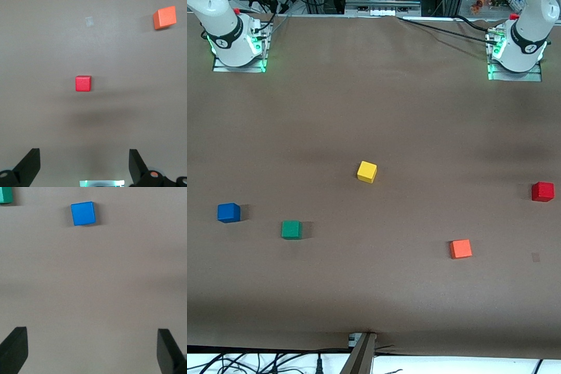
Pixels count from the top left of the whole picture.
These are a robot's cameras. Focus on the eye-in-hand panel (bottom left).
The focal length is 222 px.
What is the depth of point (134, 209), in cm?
55.0
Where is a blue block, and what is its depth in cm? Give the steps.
Location: (83, 212)
Edges: (72, 215), (95, 212)
Size in the image = √((95 − 72)² + (215 − 212)²) = 23 px
Real size ≈ 5.5 cm
Distance from the camera = focal length × real size / size in the image = 222 × 5.5 / 23 = 53.1 cm
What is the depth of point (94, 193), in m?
0.541
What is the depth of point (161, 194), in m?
0.543
